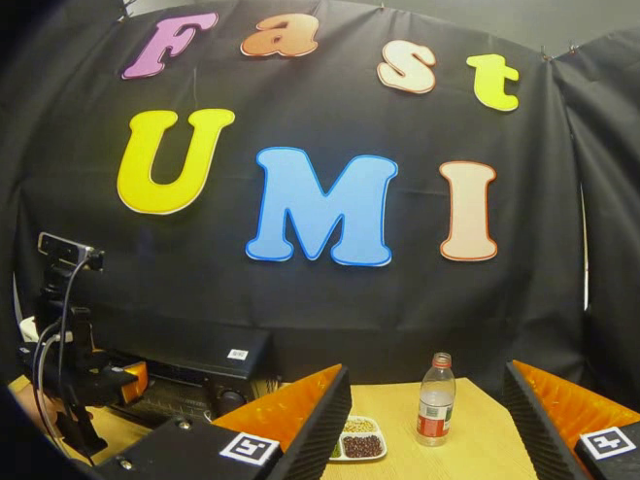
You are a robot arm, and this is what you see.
[request] Could you tell me how far apart the dish seen at 356,443 and the oven seen at 206,368 really are?
Options: 29 centimetres | 4 centimetres | 8 centimetres | 15 centimetres
[reply] 29 centimetres
[request] Is the bottle seen at 434,402 nearer to the point the photo was taken from than the spot at 354,260?
Options: No | Yes
[reply] Yes
[request] What's the distance to the spot at 455,356 from the camera position?
Options: 67 centimetres | 110 centimetres
[reply] 67 centimetres
[request] nearer the camera? the dish seen at 356,443 or the spot at 411,121
Options: the dish seen at 356,443 | the spot at 411,121
[reply] the dish seen at 356,443
